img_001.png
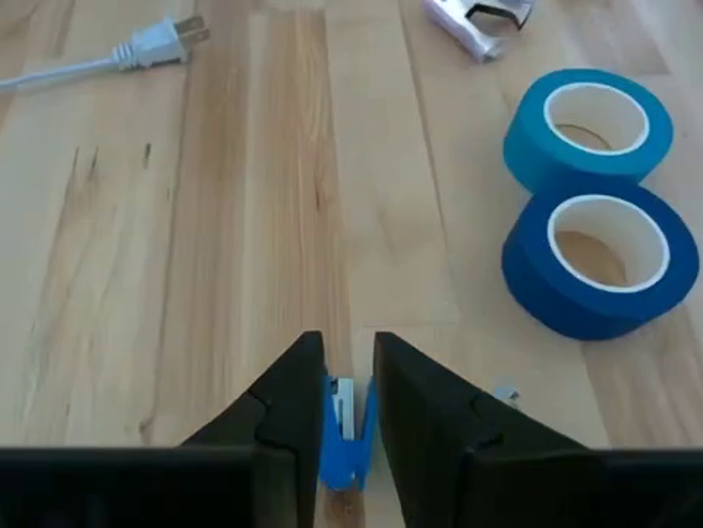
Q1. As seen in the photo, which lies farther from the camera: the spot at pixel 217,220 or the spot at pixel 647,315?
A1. The spot at pixel 217,220.

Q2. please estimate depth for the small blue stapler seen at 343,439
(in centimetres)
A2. 15.3 centimetres.

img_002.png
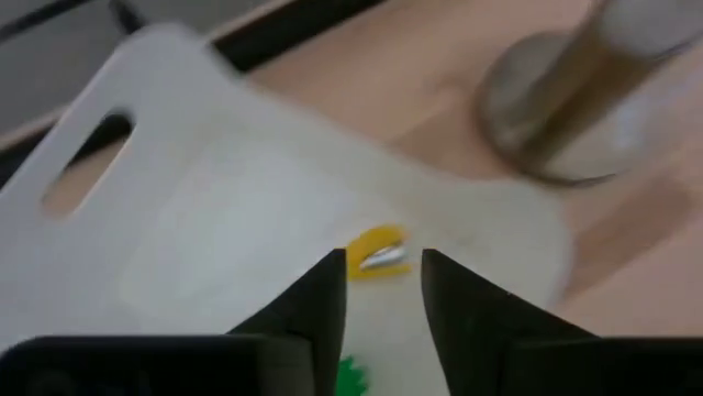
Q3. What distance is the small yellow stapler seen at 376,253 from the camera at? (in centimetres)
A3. 19.7 centimetres.

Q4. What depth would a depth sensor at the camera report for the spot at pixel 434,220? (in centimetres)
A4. 20.3 centimetres.

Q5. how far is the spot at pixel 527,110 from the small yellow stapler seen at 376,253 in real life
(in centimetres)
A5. 11.8 centimetres.

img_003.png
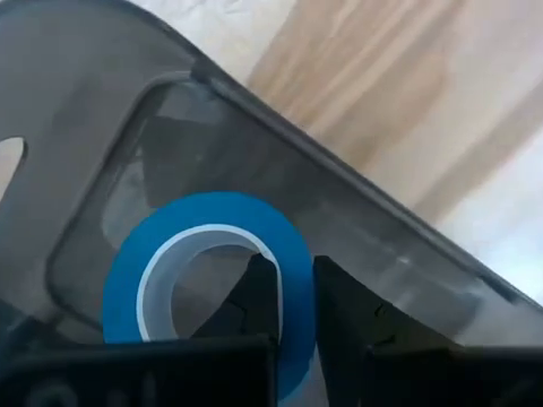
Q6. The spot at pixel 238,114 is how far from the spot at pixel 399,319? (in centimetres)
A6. 9.8 centimetres.

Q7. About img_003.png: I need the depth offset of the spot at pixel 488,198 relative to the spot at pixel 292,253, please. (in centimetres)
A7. 5.3 centimetres.

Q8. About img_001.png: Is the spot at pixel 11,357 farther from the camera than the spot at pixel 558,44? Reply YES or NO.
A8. NO.

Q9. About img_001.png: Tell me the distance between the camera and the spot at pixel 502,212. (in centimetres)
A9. 21.9 centimetres.

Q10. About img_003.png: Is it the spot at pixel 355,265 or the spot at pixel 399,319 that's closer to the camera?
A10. The spot at pixel 399,319.

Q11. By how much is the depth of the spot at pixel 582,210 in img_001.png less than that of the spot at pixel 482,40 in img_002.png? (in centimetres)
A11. 3.7 centimetres.

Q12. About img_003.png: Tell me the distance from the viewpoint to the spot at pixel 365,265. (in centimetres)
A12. 16.3 centimetres.

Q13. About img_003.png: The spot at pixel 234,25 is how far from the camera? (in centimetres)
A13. 12.9 centimetres.

